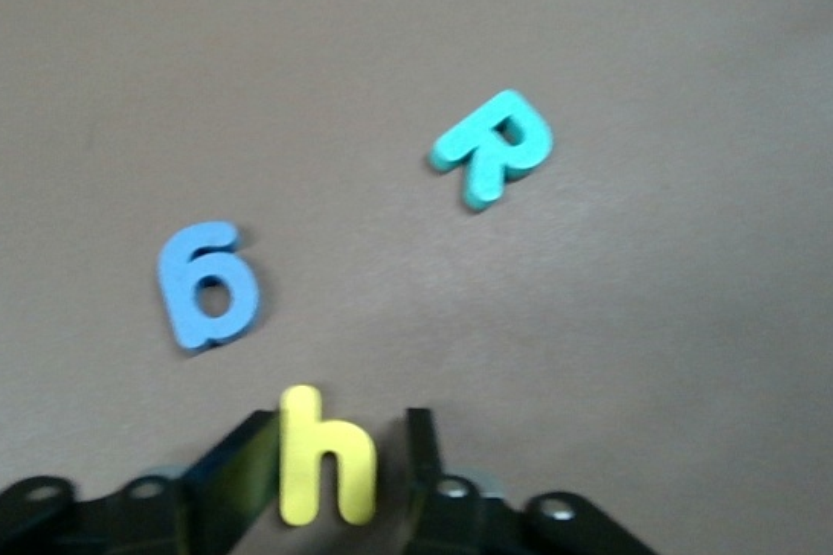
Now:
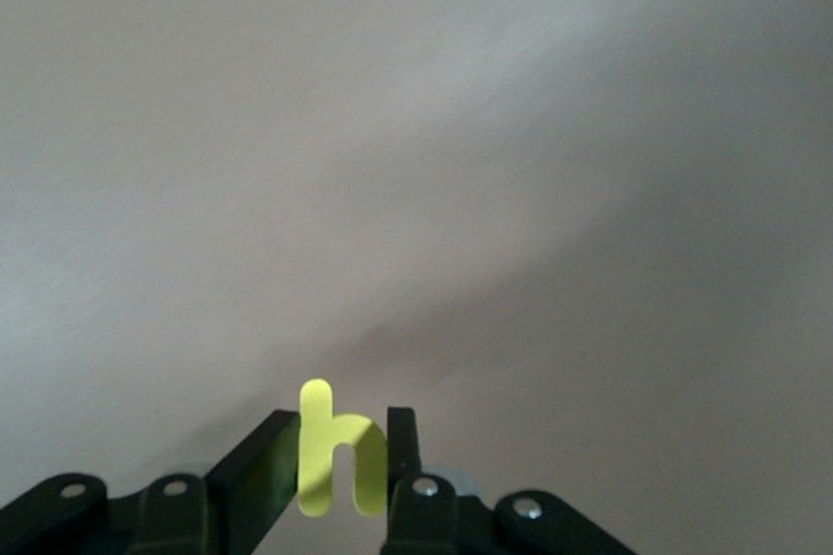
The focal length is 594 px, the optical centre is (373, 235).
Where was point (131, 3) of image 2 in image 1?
out of view
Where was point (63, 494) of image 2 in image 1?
on the gripper
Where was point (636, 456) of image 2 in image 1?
out of view
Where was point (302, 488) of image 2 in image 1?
moved
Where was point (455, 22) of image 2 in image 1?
out of view
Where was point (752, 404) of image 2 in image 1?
out of view
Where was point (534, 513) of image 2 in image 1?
on the gripper
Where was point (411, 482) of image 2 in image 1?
on the gripper
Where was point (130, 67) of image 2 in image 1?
out of view
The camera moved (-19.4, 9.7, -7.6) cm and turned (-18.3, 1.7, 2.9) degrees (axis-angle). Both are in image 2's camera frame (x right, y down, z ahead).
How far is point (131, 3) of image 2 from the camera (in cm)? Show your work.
In image 1: out of view, so can't triangulate
Depth ≈ 21.0 cm
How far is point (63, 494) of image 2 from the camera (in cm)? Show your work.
In image 1: it moves with the camera, so can't triangulate
Depth ≈ 10.8 cm
